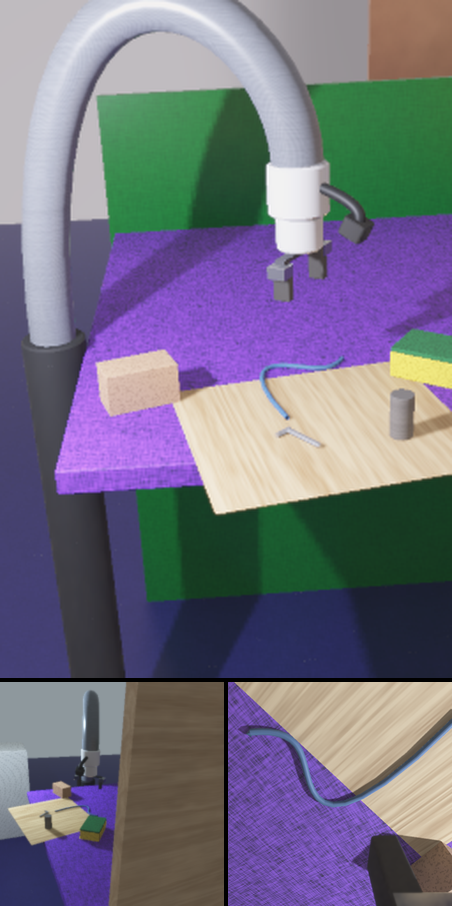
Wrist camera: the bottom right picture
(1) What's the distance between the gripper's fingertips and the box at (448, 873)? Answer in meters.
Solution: 0.190 m.
